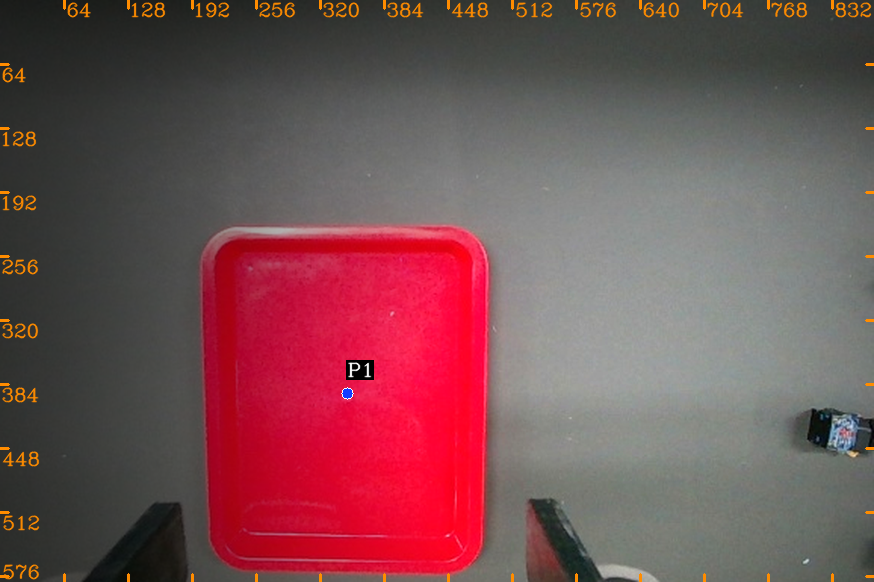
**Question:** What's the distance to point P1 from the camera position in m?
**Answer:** 0.572 m.

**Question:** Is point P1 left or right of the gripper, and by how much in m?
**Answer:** 0.037 m to the left.

